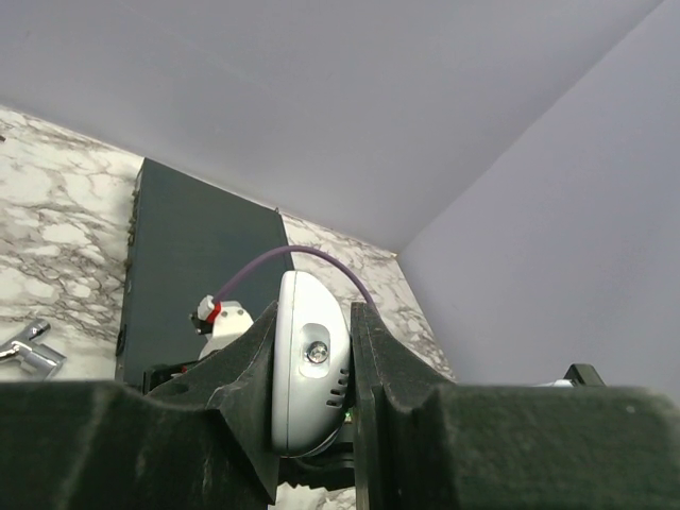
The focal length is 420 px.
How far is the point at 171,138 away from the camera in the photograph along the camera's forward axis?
79.9cm

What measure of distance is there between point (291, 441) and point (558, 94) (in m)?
1.160

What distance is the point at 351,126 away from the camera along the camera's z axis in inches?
35.55

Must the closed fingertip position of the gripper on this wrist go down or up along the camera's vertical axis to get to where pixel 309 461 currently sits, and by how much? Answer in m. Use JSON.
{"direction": "down", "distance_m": 0.138}

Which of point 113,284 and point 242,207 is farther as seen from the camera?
point 242,207

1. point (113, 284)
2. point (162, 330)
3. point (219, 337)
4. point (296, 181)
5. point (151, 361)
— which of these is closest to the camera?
point (219, 337)

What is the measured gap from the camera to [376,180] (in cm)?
104.2

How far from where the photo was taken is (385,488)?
6.4cm

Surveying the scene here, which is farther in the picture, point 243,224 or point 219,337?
point 243,224

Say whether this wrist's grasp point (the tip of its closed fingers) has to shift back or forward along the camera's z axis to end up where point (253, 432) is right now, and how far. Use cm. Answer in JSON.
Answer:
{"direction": "back", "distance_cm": 6.8}

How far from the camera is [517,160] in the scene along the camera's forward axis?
1.068 meters

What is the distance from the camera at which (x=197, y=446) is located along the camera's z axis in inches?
2.05

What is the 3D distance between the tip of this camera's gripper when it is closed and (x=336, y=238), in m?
0.951

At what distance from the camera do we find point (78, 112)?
71.2 cm

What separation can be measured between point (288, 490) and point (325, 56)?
0.717 m

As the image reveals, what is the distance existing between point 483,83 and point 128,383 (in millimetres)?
899

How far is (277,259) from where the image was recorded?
30.90 inches

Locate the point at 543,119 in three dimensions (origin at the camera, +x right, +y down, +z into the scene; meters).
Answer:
(0.508, -0.356, 1.044)

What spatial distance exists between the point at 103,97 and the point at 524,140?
0.953 m

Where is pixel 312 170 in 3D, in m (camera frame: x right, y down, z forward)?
(-0.069, -0.206, 0.958)

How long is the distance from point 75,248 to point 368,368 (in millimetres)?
614

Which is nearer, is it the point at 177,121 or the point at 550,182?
the point at 177,121

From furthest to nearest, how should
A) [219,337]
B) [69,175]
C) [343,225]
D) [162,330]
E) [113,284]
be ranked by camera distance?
[343,225], [69,175], [113,284], [162,330], [219,337]

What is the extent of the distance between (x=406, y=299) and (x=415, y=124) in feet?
1.474

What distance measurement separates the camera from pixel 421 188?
1114mm

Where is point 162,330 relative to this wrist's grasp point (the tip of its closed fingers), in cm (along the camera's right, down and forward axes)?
(-22.1, 7.0, 37.1)

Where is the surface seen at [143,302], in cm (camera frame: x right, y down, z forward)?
(-25.5, 5.4, 53.0)
